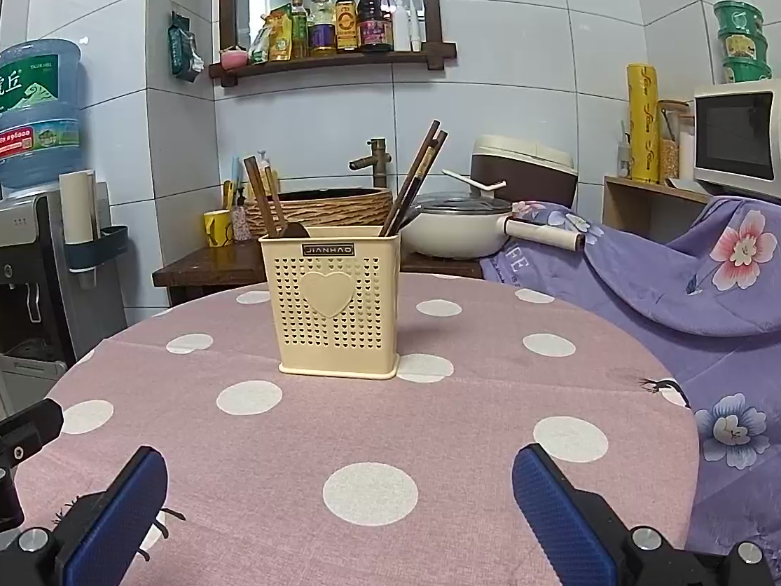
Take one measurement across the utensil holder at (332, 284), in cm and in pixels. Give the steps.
Physical size ≈ 13.4 cm
Edges: (271, 302), (396, 302)
Size in pixels = 396 - 271 = 125 px
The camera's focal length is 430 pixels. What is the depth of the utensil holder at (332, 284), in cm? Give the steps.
Depth = focal length · physical size / size in pixels = 430 · 13.4 / 125 = 46.1 cm
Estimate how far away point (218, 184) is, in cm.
137.7
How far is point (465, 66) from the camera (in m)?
1.12
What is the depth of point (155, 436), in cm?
37.9
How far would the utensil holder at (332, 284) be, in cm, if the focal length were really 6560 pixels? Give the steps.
Depth = focal length · physical size / size in pixels = 6560 · 13.4 / 125 = 703.2 cm
